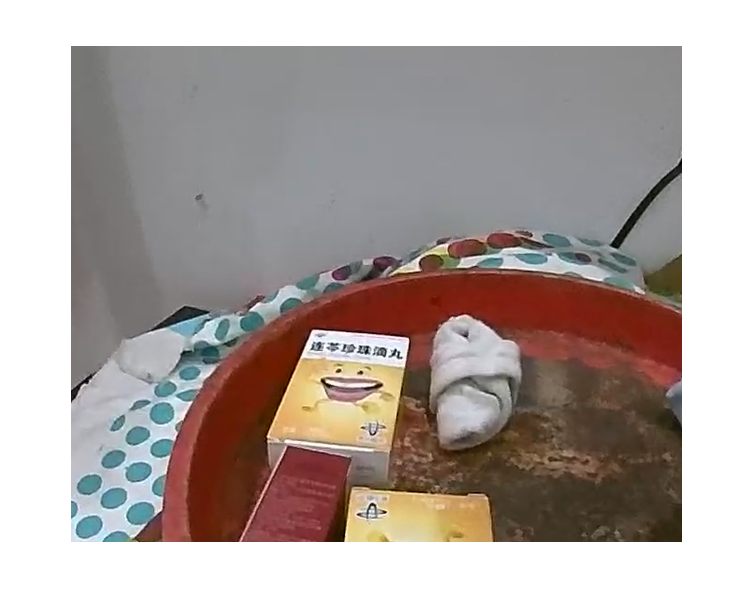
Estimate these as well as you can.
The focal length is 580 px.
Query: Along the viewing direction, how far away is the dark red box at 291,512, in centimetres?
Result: about 18.3 cm
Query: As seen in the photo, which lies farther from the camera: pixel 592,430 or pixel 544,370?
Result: pixel 544,370
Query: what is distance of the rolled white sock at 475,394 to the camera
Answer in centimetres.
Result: about 25.2 cm
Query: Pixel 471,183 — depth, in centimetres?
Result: about 49.1 cm
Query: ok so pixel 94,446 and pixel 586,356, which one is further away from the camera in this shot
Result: pixel 94,446
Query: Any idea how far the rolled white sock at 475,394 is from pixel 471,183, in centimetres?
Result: about 28.1 cm
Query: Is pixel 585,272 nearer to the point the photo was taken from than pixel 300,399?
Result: no
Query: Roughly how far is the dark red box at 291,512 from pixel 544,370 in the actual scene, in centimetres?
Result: about 18.7 cm
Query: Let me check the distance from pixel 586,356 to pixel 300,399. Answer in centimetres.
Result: about 18.5 cm
